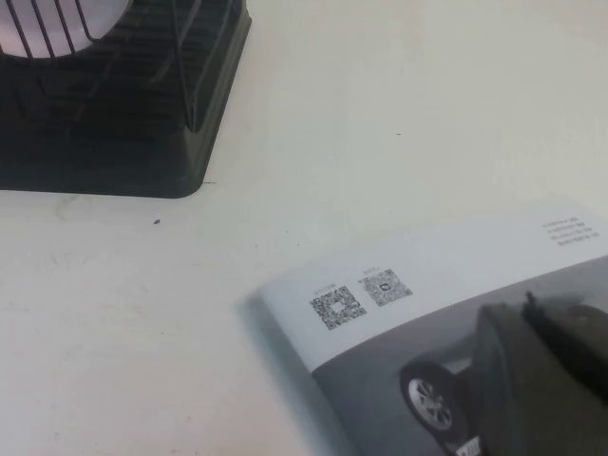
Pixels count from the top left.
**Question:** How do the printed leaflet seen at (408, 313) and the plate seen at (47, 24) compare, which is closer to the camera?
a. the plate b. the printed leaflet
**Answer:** b. the printed leaflet

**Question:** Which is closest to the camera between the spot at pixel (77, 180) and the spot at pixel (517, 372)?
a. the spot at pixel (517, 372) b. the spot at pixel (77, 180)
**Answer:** a. the spot at pixel (517, 372)

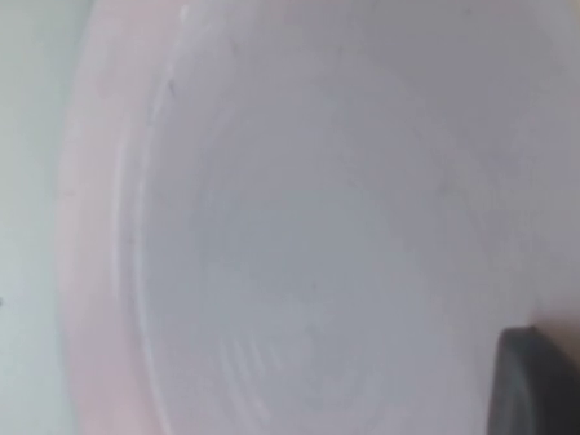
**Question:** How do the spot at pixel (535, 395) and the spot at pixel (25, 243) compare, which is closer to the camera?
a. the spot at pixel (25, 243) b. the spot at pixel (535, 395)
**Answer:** b. the spot at pixel (535, 395)

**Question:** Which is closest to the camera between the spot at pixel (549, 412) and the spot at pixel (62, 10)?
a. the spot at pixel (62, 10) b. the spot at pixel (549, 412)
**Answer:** b. the spot at pixel (549, 412)

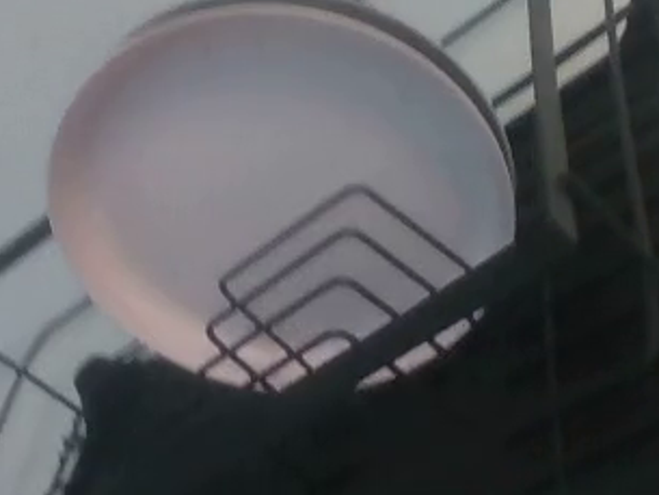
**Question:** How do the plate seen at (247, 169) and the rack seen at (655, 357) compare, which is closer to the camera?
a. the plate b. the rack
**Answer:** b. the rack

